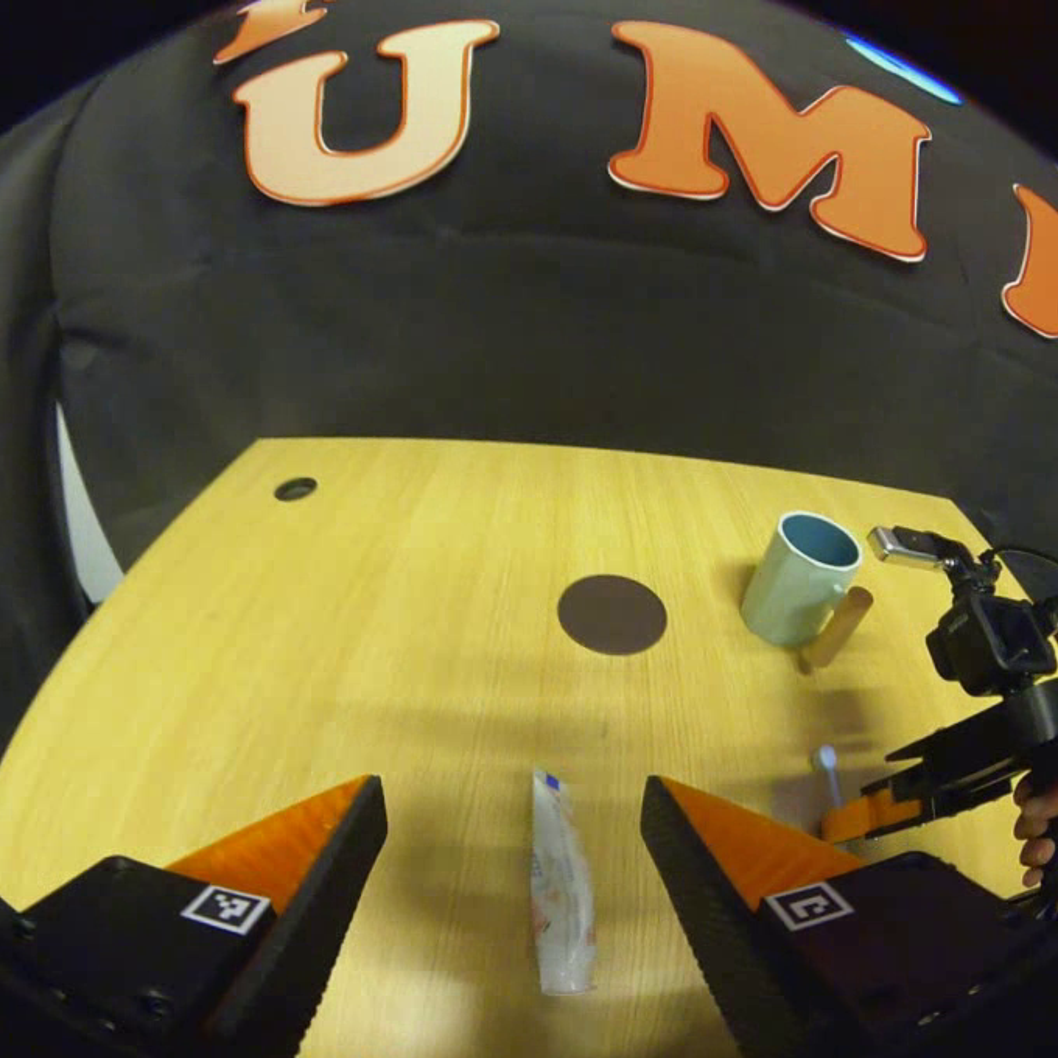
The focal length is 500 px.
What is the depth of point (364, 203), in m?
0.410
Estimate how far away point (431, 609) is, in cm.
43.0
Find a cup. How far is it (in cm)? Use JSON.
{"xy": [811, 562], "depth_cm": 33.2}
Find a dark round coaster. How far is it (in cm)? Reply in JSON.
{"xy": [610, 609], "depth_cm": 43.1}
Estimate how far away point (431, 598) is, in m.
0.439
